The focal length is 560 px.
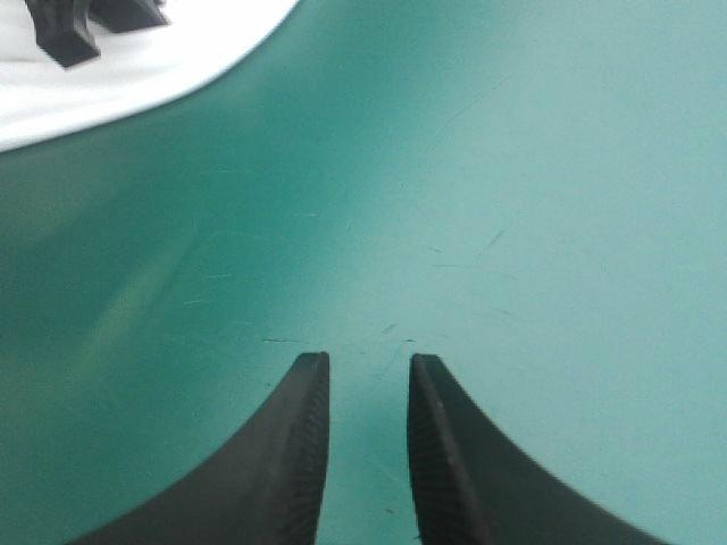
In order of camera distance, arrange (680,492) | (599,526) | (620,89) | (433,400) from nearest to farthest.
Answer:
1. (599,526)
2. (433,400)
3. (680,492)
4. (620,89)

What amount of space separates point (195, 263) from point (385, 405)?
0.140 metres

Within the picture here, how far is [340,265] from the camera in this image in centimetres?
33.4

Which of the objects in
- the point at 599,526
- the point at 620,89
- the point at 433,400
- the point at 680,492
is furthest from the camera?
the point at 620,89

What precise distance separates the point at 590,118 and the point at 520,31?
0.075m

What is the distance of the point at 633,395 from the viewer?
310 mm

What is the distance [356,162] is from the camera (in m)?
0.352

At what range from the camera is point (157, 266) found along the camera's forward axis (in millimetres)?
338

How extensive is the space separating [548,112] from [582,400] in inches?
6.91

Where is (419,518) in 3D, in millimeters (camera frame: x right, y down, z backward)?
(11, 51, -106)

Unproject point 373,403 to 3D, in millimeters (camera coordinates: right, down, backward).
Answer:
(6, 88, -313)

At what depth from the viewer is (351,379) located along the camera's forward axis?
316mm

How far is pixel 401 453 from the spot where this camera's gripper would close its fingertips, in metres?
0.201

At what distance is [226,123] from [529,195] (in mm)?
197

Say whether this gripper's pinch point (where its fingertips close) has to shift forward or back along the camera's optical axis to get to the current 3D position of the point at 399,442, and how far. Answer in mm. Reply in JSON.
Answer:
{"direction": "forward", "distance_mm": 185}

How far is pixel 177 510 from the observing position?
0.214 feet

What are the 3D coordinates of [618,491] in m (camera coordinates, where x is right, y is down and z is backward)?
(0.135, 0.129, -0.298)

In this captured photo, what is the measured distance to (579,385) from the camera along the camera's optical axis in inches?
12.31

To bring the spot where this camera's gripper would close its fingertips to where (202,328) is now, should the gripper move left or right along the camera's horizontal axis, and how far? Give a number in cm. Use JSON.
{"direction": "left", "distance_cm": 9.4}

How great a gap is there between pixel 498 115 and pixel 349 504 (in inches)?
9.69

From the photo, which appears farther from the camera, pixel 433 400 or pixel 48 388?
pixel 48 388

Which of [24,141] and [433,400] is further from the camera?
[24,141]

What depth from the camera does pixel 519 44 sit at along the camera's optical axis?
0.371 metres

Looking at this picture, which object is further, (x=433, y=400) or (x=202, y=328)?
(x=202, y=328)

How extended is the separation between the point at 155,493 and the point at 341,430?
0.343ft

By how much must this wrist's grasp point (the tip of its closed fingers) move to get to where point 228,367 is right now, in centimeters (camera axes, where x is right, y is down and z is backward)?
(-7.7, 3.7, -19.8)

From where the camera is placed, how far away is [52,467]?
30.9 centimetres
